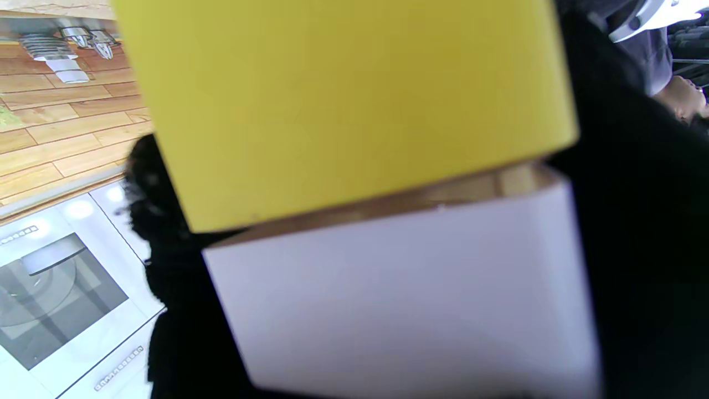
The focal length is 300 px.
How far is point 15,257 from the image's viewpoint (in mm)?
370

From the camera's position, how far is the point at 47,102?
0.45 metres

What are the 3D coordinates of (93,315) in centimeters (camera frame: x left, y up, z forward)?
(35.8, -16.1, 41.0)

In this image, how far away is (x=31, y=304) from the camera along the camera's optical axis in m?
0.37

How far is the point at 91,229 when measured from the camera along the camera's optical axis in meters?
0.44

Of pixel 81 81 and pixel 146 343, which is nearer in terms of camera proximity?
pixel 146 343

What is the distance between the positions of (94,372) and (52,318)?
86 millimetres

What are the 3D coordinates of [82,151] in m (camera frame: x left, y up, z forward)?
(0.423, 0.073, 0.464)

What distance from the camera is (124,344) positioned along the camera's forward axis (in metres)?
0.42

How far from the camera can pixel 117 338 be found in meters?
0.42

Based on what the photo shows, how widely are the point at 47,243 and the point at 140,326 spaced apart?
16.7 cm

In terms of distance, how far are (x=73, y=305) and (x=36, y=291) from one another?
0.144 feet

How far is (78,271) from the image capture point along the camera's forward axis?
414 millimetres

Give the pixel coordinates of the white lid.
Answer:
(400, 300)

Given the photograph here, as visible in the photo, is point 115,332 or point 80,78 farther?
point 80,78

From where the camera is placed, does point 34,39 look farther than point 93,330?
Yes

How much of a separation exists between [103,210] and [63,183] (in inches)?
2.39

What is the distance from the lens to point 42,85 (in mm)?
456
